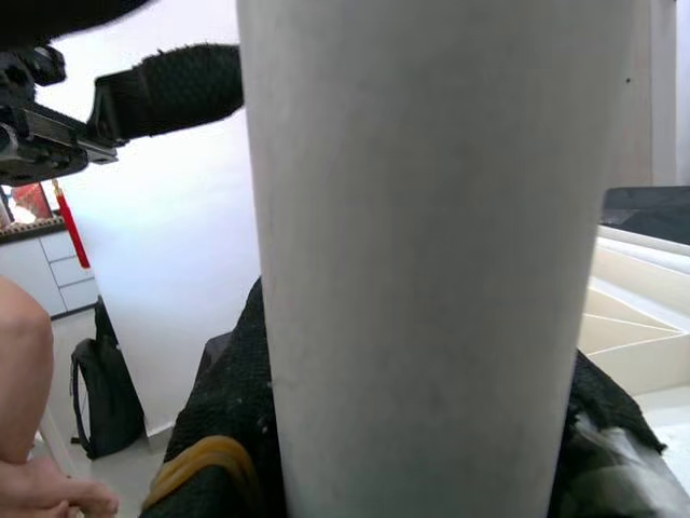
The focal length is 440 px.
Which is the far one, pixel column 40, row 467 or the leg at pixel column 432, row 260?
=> pixel column 40, row 467
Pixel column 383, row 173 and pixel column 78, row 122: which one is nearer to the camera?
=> pixel column 383, row 173
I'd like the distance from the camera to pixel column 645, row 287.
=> 13.8 inches
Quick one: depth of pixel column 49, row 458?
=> 34.4 inches
